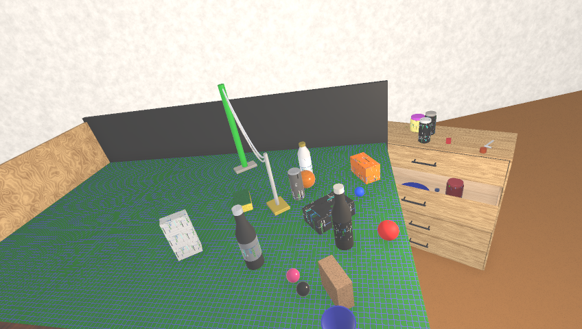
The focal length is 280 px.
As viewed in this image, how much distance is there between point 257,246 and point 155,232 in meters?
0.530

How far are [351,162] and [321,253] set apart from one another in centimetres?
48.9

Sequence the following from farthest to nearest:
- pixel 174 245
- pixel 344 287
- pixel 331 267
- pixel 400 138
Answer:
pixel 400 138 → pixel 174 245 → pixel 331 267 → pixel 344 287

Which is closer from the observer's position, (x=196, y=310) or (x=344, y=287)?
(x=344, y=287)

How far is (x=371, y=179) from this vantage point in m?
1.178

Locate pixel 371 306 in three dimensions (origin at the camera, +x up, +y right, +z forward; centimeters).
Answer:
(-36.8, 21.0, 72.9)

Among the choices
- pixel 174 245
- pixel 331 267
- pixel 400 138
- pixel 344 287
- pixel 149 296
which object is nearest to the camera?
pixel 344 287

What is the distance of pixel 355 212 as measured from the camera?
1.043 metres

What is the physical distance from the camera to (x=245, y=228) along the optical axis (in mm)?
825

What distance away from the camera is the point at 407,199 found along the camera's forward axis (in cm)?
162.2

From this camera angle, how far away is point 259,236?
1.025m

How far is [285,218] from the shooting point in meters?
1.081

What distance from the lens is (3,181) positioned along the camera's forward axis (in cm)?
131.1

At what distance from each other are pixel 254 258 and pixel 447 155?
1.209 meters

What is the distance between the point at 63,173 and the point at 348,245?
1627mm

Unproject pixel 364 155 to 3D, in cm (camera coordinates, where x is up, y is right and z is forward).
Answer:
(4.1, 32.5, 123.6)

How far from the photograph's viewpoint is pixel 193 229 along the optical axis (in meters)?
0.964

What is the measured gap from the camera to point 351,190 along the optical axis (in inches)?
45.85

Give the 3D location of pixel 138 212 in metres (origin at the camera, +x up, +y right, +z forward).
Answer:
(-0.221, -0.707, 1.300)

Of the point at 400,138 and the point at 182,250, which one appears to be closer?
the point at 182,250

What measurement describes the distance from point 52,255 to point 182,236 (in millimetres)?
636

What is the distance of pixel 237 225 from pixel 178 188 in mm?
723

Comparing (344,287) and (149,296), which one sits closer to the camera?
(344,287)
